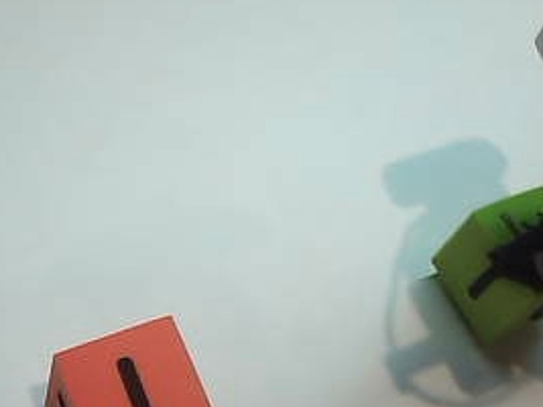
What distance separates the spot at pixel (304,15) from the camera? 57.8 centimeters
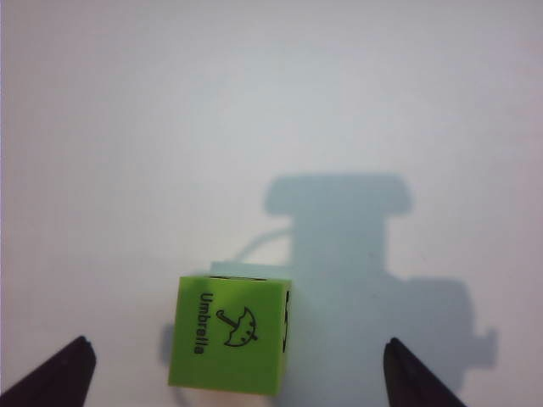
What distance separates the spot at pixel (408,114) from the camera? 24.6 centimeters
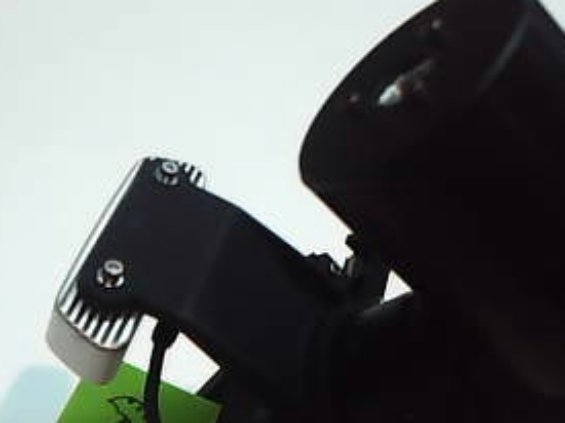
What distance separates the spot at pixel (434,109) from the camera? 19.1 centimeters
